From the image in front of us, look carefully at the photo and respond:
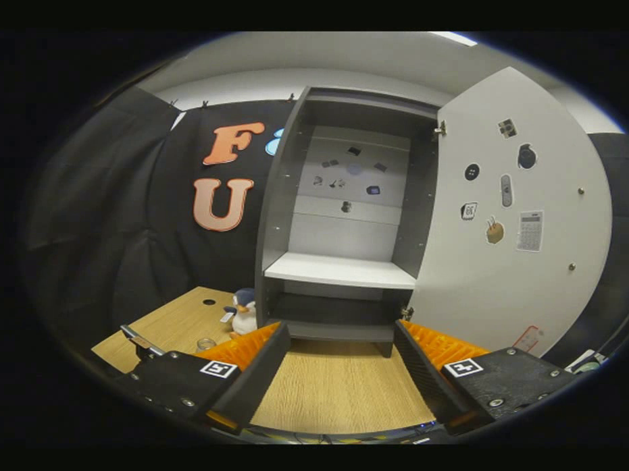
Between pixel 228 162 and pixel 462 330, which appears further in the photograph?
pixel 228 162

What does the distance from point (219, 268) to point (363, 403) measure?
0.997 meters

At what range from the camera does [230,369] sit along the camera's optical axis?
0.072 metres

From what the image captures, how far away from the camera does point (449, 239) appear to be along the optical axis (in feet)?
1.234

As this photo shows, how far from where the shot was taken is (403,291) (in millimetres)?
624

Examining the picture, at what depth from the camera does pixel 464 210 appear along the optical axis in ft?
1.080

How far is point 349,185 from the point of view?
78.4 cm

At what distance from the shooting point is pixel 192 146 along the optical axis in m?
1.032

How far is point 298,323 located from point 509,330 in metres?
0.606

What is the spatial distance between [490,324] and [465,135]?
406 mm

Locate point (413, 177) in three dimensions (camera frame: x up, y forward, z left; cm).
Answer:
(23.2, 67.0, -33.6)

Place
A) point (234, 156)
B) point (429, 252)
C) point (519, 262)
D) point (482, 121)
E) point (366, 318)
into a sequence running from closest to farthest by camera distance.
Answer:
1. point (519, 262)
2. point (482, 121)
3. point (429, 252)
4. point (366, 318)
5. point (234, 156)

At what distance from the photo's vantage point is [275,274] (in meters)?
0.518

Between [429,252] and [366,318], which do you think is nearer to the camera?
[429,252]

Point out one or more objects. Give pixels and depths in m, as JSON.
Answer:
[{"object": "door", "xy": [500, 265], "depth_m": 0.212}, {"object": "cabinet", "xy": [340, 271], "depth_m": 0.596}]

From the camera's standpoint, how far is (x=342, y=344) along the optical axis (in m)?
0.663

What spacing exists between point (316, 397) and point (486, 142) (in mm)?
740

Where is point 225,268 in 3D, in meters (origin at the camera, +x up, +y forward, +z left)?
(-0.200, 1.095, 0.490)
